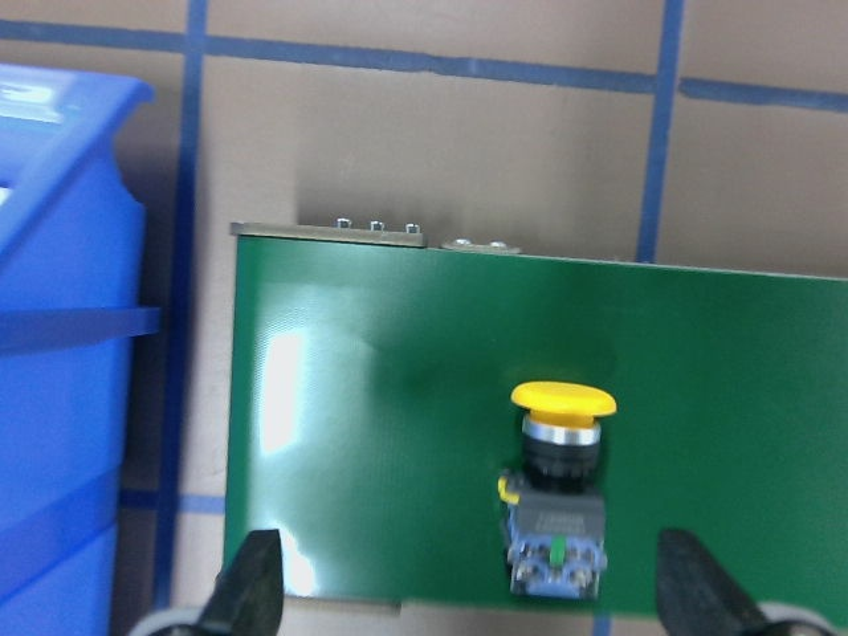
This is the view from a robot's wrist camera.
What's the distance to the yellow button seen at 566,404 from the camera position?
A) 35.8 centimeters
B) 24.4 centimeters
B
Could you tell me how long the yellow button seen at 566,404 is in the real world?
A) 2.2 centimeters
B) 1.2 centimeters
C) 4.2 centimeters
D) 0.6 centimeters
C
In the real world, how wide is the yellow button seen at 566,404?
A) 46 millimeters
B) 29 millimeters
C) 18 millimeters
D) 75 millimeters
C
